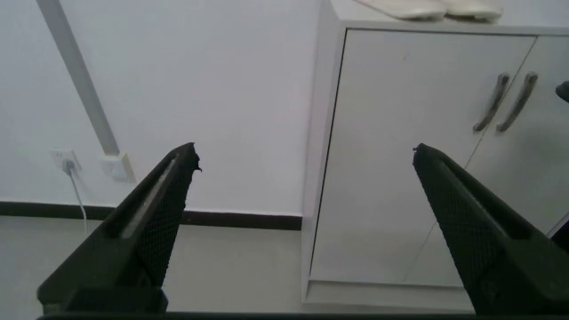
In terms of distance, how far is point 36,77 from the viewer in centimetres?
59.2

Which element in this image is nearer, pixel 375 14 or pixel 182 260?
pixel 375 14

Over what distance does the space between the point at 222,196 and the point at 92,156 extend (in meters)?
0.335

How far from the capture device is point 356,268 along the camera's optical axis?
0.595 meters

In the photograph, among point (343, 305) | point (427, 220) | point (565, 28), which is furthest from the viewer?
point (343, 305)

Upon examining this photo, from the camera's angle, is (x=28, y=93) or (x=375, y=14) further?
(x=28, y=93)

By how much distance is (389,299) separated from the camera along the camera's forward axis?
2.353 ft

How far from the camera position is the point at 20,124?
662mm

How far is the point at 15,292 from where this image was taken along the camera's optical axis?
2.307 ft

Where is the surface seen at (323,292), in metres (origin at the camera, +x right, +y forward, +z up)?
(0.097, 0.710, -0.322)

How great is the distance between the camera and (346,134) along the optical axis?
0.382 m

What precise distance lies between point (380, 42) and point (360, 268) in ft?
1.489

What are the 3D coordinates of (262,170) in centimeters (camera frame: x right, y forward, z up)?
(-5.3, 72.5, -1.8)

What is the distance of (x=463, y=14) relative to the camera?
0.301 metres

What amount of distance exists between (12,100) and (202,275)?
1.932 ft

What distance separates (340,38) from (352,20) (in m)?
0.021

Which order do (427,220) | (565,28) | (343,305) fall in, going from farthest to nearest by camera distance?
(343,305)
(427,220)
(565,28)

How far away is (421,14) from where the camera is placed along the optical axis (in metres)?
0.295

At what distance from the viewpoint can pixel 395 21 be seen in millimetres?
296

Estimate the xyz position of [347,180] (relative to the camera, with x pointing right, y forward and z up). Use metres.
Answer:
(0.095, 0.435, -0.027)

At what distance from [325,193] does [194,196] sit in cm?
45.6

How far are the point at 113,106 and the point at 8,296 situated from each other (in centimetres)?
54.5

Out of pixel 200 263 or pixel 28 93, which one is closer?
pixel 28 93
